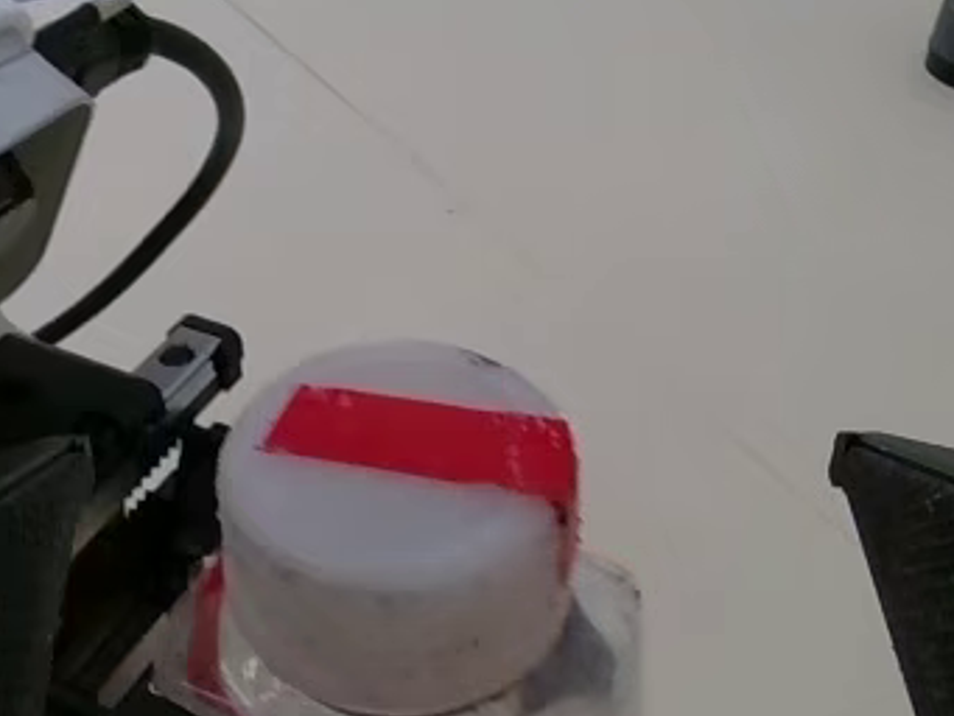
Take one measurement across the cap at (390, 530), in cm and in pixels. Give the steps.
True size ~ 3.4 cm
Opposite edges: (225, 530), (574, 530)
Apparent size = 574 - 225 = 349 px
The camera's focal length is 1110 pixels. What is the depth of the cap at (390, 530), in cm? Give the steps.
Distance = focal length * true size / apparent size = 1110 * 3.4 / 349 = 10.8 cm
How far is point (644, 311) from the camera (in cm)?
41.5
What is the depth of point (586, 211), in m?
0.469
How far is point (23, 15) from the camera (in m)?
0.135
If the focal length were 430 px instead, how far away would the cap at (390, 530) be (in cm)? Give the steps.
Distance = focal length * true size / apparent size = 430 * 3.4 / 349 = 4.2 cm
